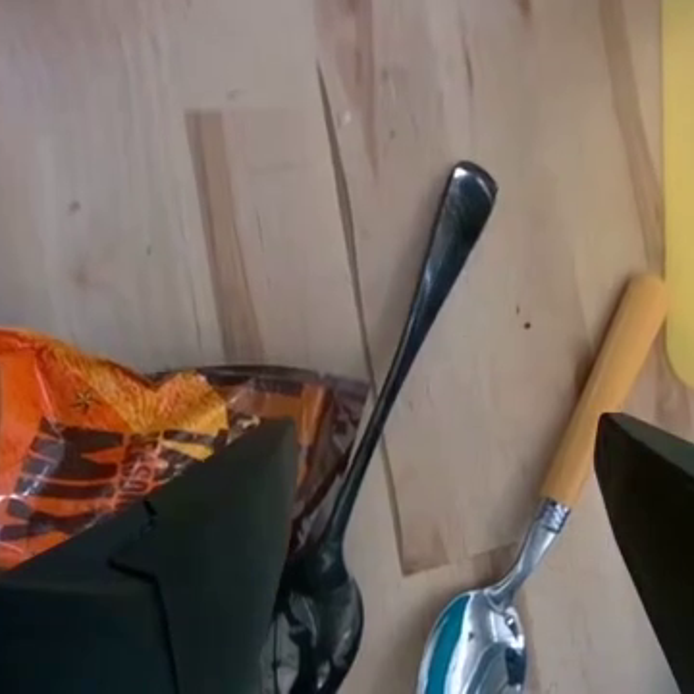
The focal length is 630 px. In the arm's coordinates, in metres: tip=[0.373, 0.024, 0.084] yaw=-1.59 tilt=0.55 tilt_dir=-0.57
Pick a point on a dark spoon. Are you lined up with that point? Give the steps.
Dark spoon: at (401, 365)
Going straight down, the gripper lands at: (347, 432)
Error right in the picture ~ 0.019 m
Error up in the picture ~ 0.021 m
Picture right, in the arm's axes = (cos(yaw), sin(yaw)) = (cos(-1.59), sin(-1.59)) = (-0.019, -1.000)
Picture up, in the arm's axes = (-sin(yaw), cos(yaw)) = (1.000, -0.019)
Move = error right * picture right + error up * picture up = 0.019 * (-0.019, -1.000) + 0.021 * (1.000, -0.019) = (0.021, -0.019) m
New position = tip + move = (0.373, 0.024) + (0.021, -0.019) = (0.394, 0.005) m
Length of the move = sqrt(0.021**2 + (-0.019)**2) = 0.028 m
Lined up (within 0.02 m)? 0.028 >= 0.02, so no
